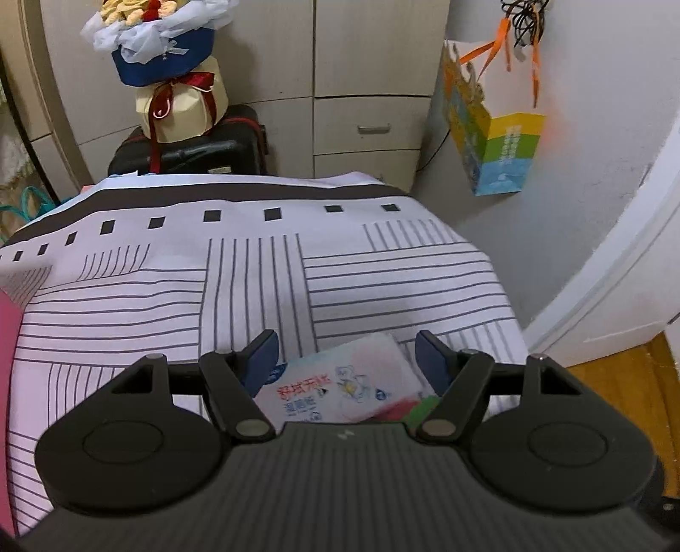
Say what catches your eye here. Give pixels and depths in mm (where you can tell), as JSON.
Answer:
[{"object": "bouquet", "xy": [162, 64], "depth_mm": 385}, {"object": "colourful paper bag", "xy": [493, 128], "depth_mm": 397}, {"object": "black case", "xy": [191, 149], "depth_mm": 549}, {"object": "pack", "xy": [340, 387], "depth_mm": 149}, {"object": "pink box", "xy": [7, 340]}, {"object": "strawberry", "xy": [404, 410], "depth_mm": 146}]

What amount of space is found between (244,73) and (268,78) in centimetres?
6.3

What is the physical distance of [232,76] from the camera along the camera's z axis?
64.6 cm

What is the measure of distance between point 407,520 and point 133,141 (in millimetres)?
783

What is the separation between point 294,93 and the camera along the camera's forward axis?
28.67 inches

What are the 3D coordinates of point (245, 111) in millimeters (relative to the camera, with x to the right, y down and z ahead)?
(-227, -346, 649)

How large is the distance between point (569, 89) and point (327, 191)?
42.0 centimetres

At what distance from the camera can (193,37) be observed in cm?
37.9

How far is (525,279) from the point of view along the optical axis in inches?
21.23

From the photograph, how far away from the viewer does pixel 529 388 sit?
0.229 ft

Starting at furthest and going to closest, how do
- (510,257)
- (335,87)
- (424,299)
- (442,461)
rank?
1. (335,87)
2. (510,257)
3. (424,299)
4. (442,461)

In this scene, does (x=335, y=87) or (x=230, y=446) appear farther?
(x=335, y=87)

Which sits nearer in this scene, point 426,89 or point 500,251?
point 500,251

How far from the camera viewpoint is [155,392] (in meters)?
0.07

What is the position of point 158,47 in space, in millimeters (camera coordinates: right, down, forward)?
(-288, -333, 344)

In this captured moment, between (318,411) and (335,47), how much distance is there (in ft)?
2.57

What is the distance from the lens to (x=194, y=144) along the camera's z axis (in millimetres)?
551

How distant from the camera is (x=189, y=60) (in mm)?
415
